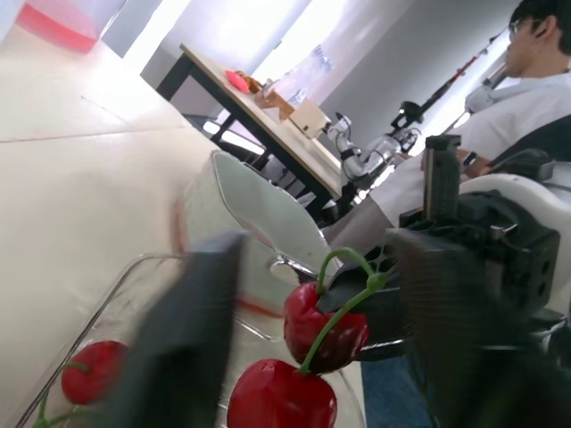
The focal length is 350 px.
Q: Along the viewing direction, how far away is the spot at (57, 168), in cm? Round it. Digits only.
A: 28
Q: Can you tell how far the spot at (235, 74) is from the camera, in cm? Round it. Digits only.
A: 136
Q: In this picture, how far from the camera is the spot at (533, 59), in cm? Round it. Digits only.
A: 100
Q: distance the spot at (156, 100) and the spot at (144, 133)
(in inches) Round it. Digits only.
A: 6
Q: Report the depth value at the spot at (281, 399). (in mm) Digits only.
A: 96
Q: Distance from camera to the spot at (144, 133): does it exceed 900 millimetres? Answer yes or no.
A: no
